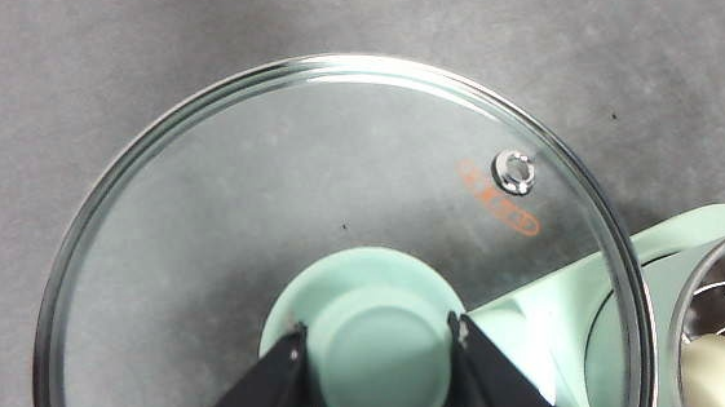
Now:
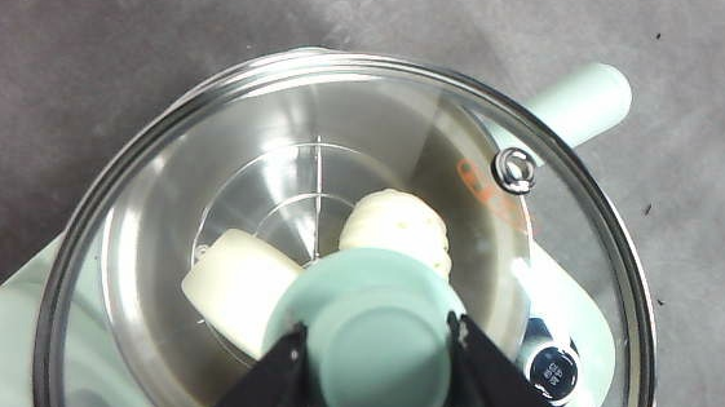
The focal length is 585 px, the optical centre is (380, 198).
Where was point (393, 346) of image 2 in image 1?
moved
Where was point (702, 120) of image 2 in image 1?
out of view
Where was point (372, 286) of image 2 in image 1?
moved
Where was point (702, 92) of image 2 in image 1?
out of view
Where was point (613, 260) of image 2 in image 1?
moved
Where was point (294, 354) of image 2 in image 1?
on the gripper
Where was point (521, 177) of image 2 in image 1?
moved
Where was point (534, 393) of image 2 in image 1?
on the gripper
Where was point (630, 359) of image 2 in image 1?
moved
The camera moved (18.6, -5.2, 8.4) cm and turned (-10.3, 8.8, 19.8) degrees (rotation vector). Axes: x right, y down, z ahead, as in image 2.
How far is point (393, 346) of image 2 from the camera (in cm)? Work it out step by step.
Match in image 1: it moved, so can't triangulate
Depth ≈ 10.6 cm
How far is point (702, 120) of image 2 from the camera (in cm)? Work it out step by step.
Match in image 1: out of view, so can't triangulate
Depth ≈ 41.6 cm
